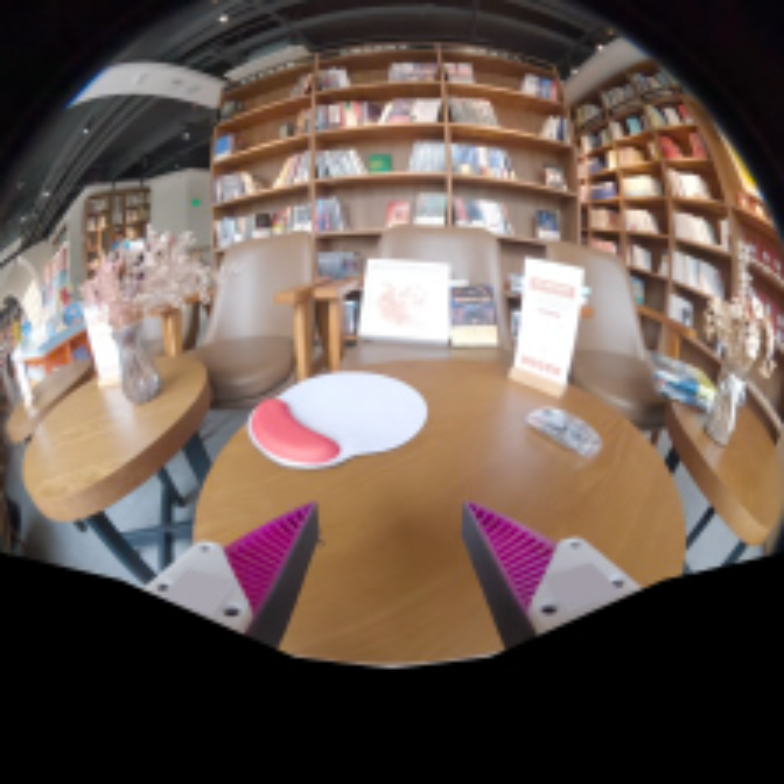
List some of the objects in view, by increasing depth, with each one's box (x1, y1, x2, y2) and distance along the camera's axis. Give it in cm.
white mouse pad: [248, 371, 427, 469]; 44.1 cm
white sign stand: [508, 259, 584, 396]; 44.7 cm
brown leather chair: [546, 242, 665, 430]; 85.5 cm
book: [452, 284, 497, 346]; 98.0 cm
brown leather chair: [189, 231, 315, 406]; 99.3 cm
white picture board: [357, 259, 452, 343]; 102.5 cm
brown leather chair: [340, 224, 511, 368]; 103.0 cm
book: [542, 164, 567, 189]; 146.0 cm
book: [536, 210, 560, 238]; 166.9 cm
book: [413, 192, 448, 224]; 167.5 cm
book: [368, 154, 392, 175]; 169.8 cm
book: [385, 200, 410, 228]; 191.1 cm

